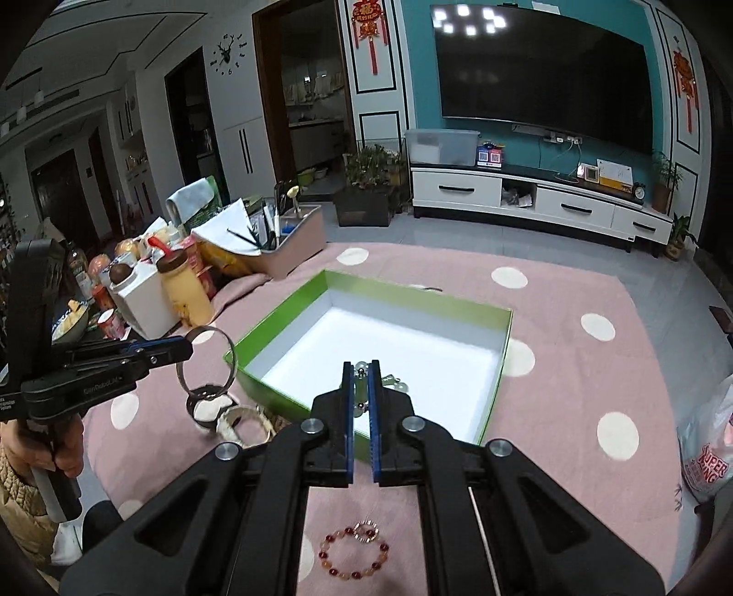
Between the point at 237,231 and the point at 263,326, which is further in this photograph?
the point at 237,231

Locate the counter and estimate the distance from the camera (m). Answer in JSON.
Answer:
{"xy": [572, 366], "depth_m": 0.296}

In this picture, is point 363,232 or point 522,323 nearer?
point 522,323

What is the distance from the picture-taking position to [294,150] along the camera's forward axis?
2.81 metres

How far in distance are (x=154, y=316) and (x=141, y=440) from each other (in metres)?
0.25

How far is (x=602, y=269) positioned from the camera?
1200mm

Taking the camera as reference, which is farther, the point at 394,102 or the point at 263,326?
the point at 394,102

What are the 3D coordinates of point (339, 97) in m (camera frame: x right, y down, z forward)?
(-0.331, -2.848, 3.284)

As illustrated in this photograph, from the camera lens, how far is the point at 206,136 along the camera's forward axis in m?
3.39

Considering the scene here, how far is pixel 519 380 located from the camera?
0.990 ft

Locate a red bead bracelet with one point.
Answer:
(354, 551)

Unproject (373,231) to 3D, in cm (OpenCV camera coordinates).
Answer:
(7.3, -43.1, 181.1)

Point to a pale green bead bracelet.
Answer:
[361,390]

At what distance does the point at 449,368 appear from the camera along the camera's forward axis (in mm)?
335

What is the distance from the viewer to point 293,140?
8.984 ft

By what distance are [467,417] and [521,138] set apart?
2.04 metres

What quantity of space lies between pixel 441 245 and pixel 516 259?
106.5 cm

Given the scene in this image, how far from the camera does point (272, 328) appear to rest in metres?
0.35

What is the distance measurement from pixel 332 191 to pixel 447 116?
1.52 meters

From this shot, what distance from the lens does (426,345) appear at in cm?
37.1
